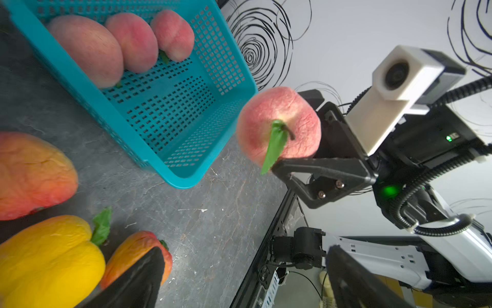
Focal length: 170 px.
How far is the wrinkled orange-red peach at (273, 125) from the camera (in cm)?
15.2
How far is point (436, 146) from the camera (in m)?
0.18
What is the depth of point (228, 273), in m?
0.37
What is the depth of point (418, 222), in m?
0.23
